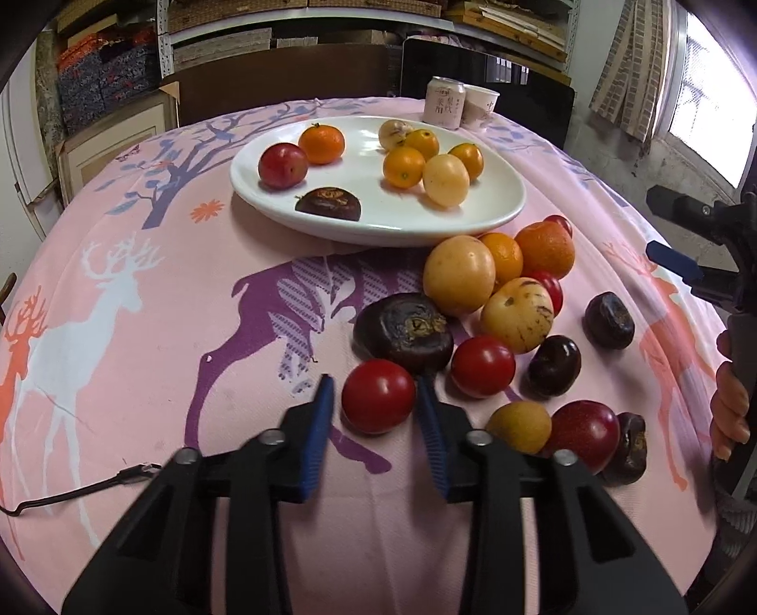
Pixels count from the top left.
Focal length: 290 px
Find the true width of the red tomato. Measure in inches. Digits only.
1.2
